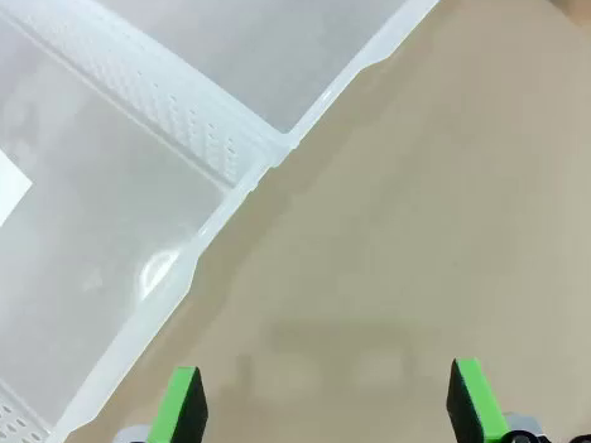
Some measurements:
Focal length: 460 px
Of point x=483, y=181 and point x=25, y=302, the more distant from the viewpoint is point x=483, y=181.
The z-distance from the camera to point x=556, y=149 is 11.8 inches.
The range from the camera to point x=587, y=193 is 11.6 inches.
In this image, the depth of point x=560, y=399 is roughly 10.3 inches.
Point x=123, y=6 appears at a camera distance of 11.2 inches.
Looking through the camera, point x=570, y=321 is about 10.8 inches away.
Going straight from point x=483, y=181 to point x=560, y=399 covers 6.4 inches.
